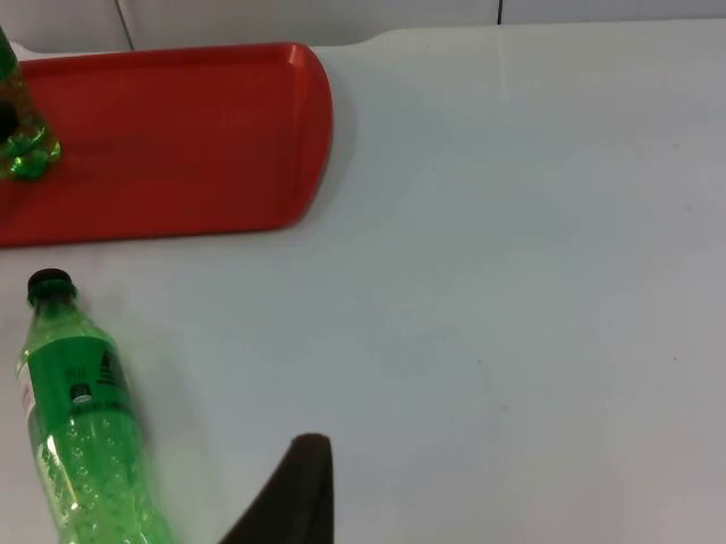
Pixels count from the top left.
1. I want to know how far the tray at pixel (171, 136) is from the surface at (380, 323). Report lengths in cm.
~29.0 centimeters
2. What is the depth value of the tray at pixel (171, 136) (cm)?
The depth is 63.6 centimeters.
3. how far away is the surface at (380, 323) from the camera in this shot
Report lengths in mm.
It's about 487 millimeters away.
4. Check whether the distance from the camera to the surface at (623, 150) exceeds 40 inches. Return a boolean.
false
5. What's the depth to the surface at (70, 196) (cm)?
58.8 centimeters, roughly.
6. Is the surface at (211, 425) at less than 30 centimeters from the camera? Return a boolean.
false
